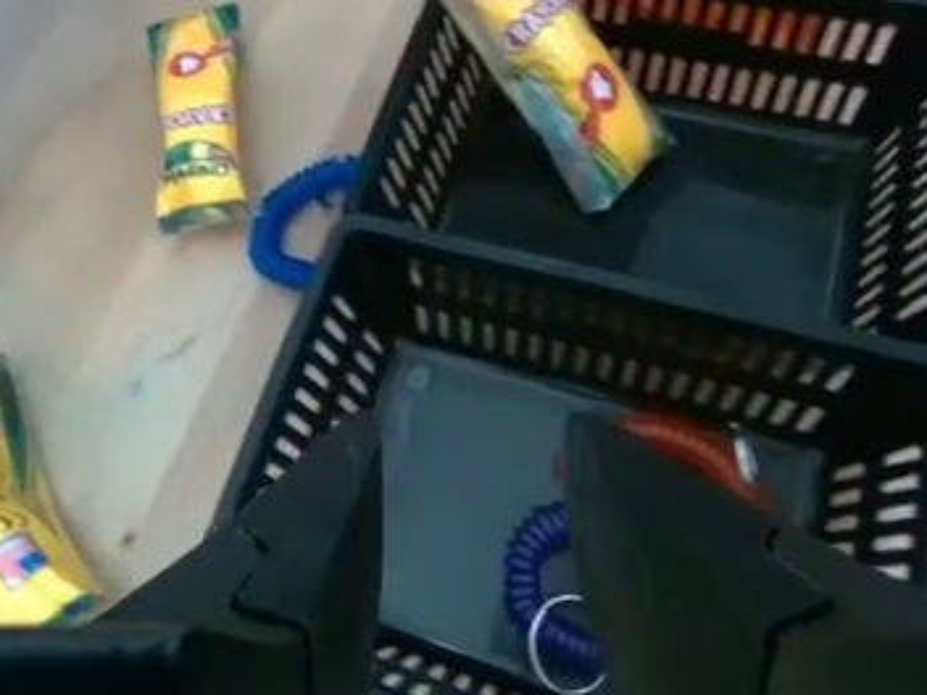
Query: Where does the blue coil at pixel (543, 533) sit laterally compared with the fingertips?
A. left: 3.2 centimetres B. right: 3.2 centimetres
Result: B. right: 3.2 centimetres
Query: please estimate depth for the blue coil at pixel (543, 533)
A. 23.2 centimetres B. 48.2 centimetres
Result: A. 23.2 centimetres
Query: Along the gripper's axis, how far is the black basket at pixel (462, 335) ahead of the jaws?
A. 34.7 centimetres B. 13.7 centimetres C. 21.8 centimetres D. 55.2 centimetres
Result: B. 13.7 centimetres
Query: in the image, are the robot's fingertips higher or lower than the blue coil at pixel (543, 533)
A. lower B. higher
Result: B. higher
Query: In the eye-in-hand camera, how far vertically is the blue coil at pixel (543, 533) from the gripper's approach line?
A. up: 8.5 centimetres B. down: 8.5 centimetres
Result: B. down: 8.5 centimetres
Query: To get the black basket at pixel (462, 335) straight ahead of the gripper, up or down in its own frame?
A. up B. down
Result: B. down
